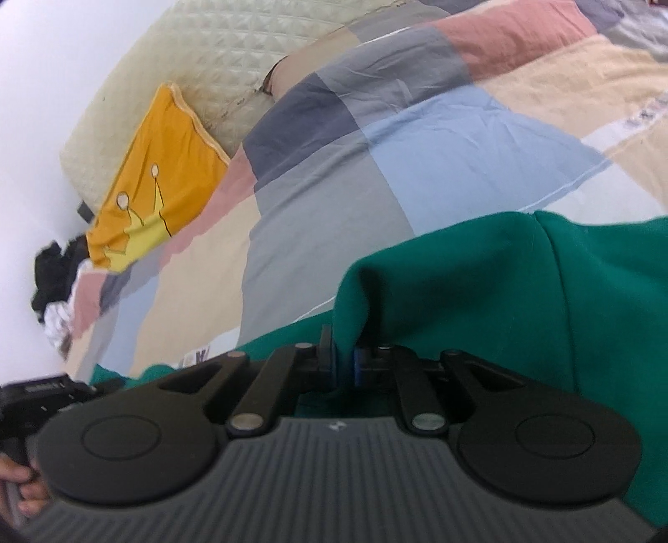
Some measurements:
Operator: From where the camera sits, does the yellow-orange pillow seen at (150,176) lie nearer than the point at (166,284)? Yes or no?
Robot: no
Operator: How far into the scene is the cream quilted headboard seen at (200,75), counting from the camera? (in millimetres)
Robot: 659 millimetres from the camera.
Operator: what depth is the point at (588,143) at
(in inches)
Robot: Close to 7.4 inches.
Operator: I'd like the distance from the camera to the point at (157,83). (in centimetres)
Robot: Somewhere near 65.8 centimetres.
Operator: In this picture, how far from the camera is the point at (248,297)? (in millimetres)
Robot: It's about 288 millimetres away.
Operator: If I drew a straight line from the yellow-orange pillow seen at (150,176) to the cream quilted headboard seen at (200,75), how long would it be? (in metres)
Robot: Roughly 0.302 metres in a straight line.
